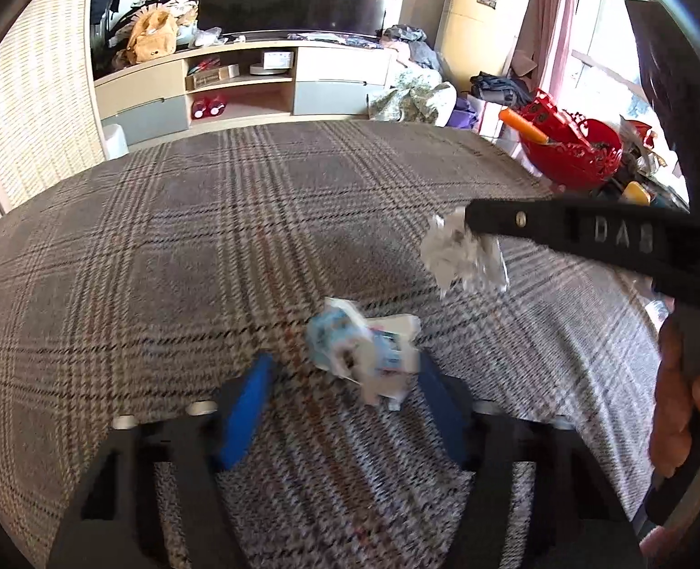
What's nearer the camera in this picture, the spot at (400,126) or the spot at (476,387)?
Answer: spot at (476,387)
Which of the spot at (223,62) and the spot at (446,330) is the camera farther from?
Answer: spot at (223,62)
Please determine whether the spot at (119,400) is closer to the camera than the spot at (200,216). Yes or no?
Answer: yes
